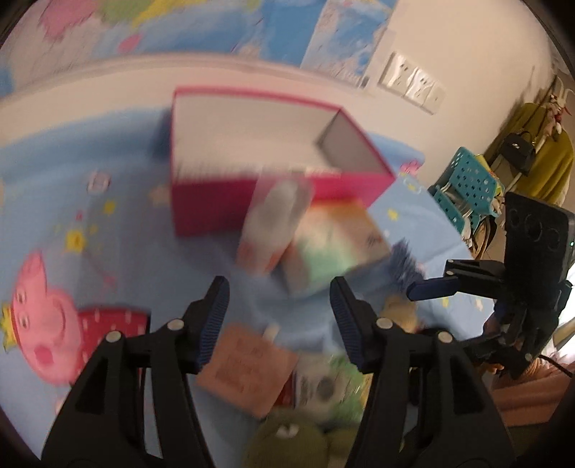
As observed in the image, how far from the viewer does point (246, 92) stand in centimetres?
27.1

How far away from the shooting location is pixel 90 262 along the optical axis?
0.560 ft

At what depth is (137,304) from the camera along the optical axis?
16.9cm

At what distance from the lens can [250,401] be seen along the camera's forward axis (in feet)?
0.455

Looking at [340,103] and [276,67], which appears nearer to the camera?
[276,67]

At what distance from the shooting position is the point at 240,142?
34.3 centimetres

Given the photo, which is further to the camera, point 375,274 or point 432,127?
point 432,127

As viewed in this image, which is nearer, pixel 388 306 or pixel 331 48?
pixel 388 306

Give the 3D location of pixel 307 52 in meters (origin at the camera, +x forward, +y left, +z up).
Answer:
(0.273, -0.045, 0.281)

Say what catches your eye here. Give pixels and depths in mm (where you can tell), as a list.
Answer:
- pink-edged rectangular storage box [215, 208]: 203 mm
- salmon-pink flat square pouch [247, 367]: 160 mm
- blurry pastel rainbow-printed soft pack [334, 248]: 210 mm
- green plush toy [288, 439]
- blue cartoon-print bedsheet [118, 252]: 192 mm

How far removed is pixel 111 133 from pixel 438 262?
1.986ft

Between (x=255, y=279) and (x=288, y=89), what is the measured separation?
0.311 metres

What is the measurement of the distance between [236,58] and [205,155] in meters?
0.159

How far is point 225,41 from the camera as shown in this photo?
227 mm

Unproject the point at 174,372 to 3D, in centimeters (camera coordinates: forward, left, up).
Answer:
(5.2, 3.2, -4.5)

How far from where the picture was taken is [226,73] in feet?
0.896

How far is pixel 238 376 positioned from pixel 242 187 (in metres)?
0.163

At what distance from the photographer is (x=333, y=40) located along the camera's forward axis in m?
0.262
